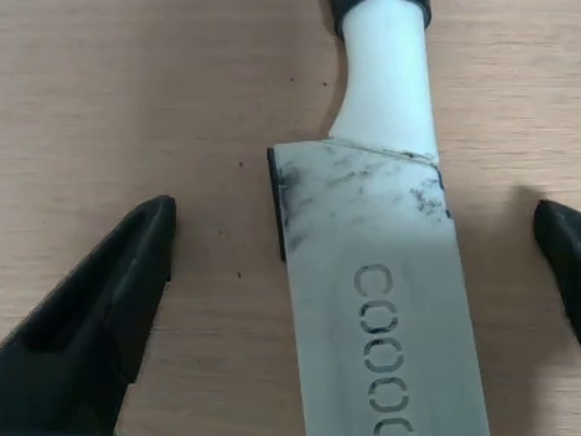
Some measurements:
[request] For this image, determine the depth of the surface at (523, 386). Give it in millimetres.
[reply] 114 millimetres
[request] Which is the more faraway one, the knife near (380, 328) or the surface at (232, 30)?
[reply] the surface at (232, 30)
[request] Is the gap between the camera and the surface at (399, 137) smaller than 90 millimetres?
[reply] no
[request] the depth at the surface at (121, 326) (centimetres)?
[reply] 9.0 centimetres
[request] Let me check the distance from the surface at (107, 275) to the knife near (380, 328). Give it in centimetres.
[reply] 5.9 centimetres
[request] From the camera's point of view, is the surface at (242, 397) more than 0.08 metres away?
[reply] yes
